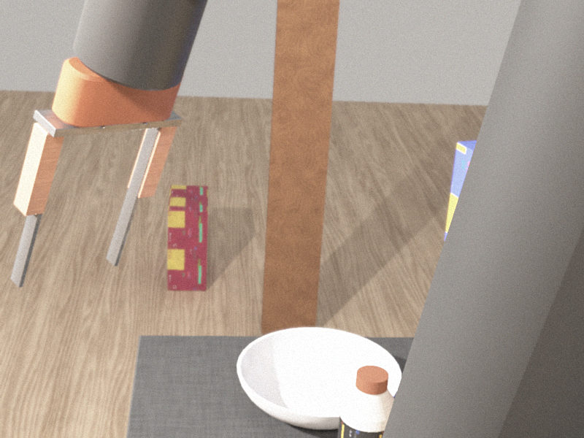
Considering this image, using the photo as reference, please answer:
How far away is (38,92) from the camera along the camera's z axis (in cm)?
526.5

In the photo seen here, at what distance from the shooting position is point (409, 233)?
3.761 metres

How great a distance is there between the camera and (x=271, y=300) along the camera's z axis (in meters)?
2.926

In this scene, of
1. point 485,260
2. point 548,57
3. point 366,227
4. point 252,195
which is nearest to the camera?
point 548,57

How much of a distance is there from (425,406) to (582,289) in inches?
3.20

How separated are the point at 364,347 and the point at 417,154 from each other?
12.026ft

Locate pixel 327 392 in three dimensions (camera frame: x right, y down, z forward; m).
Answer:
(0.038, 0.186, 1.023)

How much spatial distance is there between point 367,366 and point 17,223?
2.988 meters

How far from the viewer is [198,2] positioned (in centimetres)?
56.4

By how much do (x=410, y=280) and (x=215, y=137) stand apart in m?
1.679

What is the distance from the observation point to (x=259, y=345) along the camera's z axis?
104.1cm

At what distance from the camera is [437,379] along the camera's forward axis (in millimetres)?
334

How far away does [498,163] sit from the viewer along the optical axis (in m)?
0.293

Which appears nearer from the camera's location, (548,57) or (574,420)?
(548,57)

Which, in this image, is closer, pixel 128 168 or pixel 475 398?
pixel 475 398

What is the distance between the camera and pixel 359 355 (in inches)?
41.55

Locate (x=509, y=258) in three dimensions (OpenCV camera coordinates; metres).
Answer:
(0.067, 0.012, 0.295)
